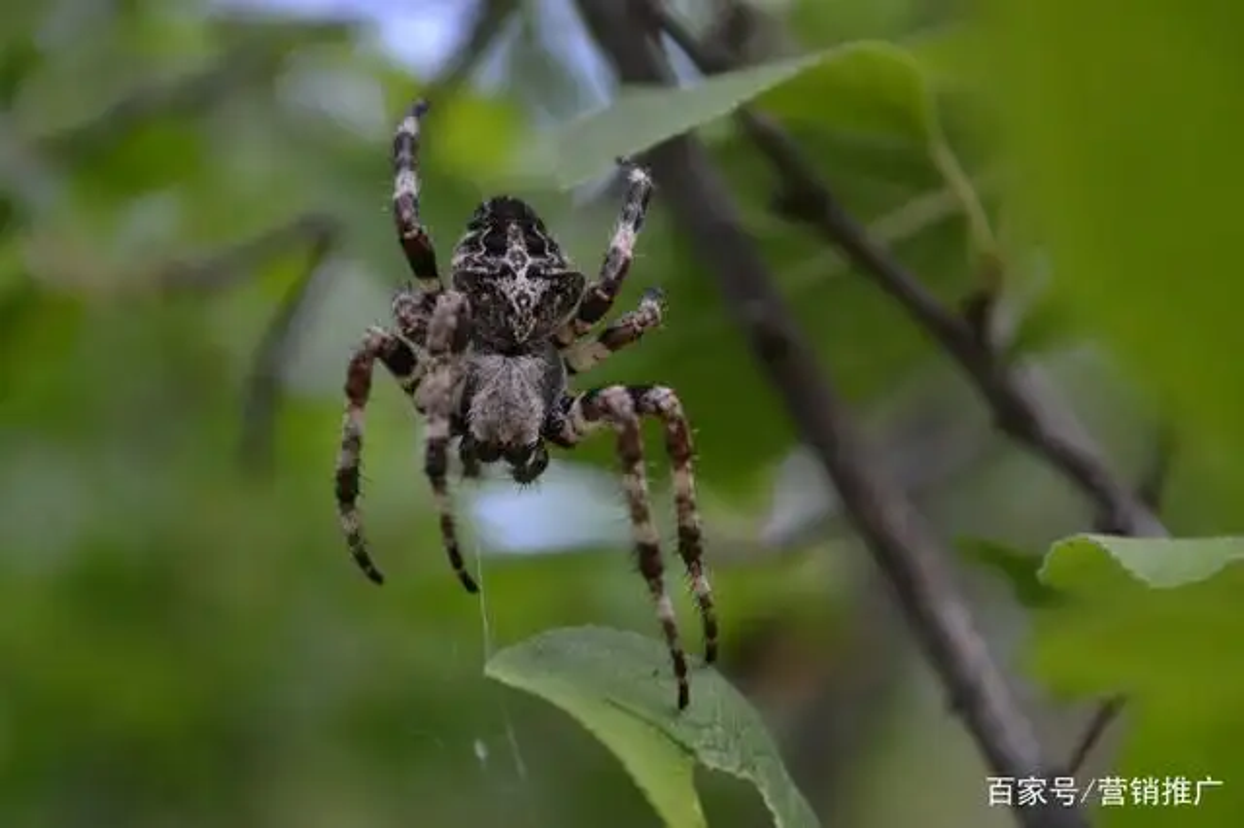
the spider grip opening	36 mm.
d(the green leaf near column 677, row 111, the spider near column 523, row 376)	64 mm.
further back: the spider or the green leaf near column 677, row 111	The spider.
real length of the spider	59 mm.
